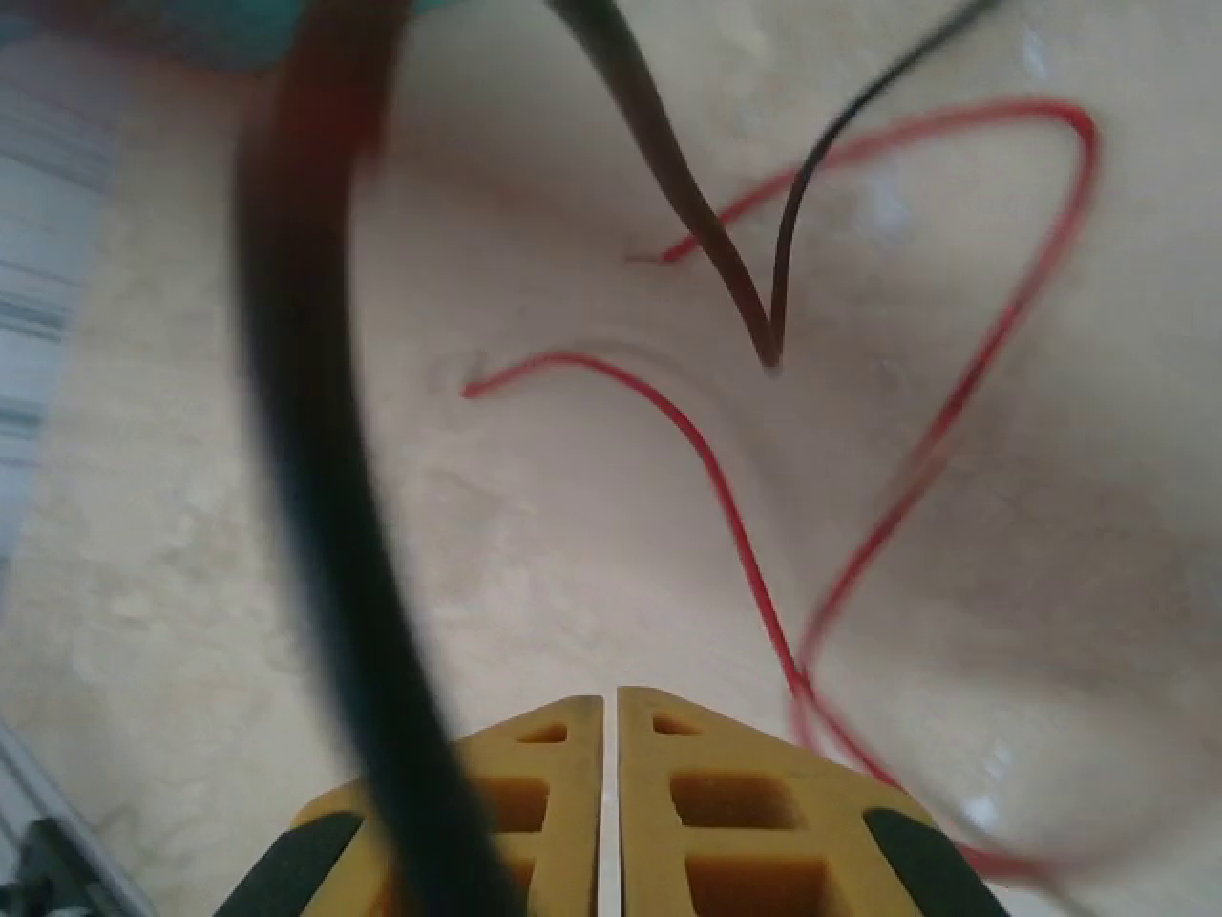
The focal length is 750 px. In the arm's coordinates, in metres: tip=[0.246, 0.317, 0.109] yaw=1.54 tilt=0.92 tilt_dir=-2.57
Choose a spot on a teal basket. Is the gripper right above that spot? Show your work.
Teal basket: at (210, 33)
Spot straight below the gripper: (858, 691)
Error right in the picture ≈ -0.240 m
Error up in the picture ≈ 0.264 m
Picture right, in the arm's axes = (cos(yaw), sin(yaw)) = (cos(1.54), sin(1.54)) = (0.031, 1.000)
Picture up, in the arm's axes = (-sin(yaw), cos(yaw)) = (-1.000, 0.031)
Move = error right × picture right + error up × picture up = -0.240 × (0.031, 1.000) + 0.264 × (-1.000, 0.031) = (-0.271, -0.232) m
New position = tip + move = (0.246, 0.317) + (-0.271, -0.232) = (-0.025, 0.085) m
Distance to move = √((-0.271)² + (-0.232)²) = 0.357 m
Lined up (within 0.02 m)? 0.357 ≥ 0.02, so no
